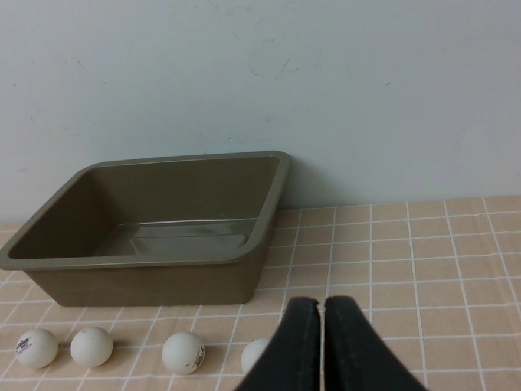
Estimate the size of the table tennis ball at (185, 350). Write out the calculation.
Physical size ≈ 3.9 cm
Opposite edges: (168, 368), (199, 337)
Size in pixels = √((199 − 168)² + (368 − 337)²) = 44 px
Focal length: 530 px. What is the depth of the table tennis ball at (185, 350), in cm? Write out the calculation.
Distance from the camera = focal length × physical size / size in pixels = 530 × 3.9 / 44 = 47.0 cm
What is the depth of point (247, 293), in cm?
58.4
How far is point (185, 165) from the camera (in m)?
0.720
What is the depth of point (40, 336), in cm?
54.8
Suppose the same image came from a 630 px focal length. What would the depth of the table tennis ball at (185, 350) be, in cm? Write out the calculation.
Distance from the camera = focal length × physical size / size in pixels = 630 × 3.9 / 44 = 55.8 cm
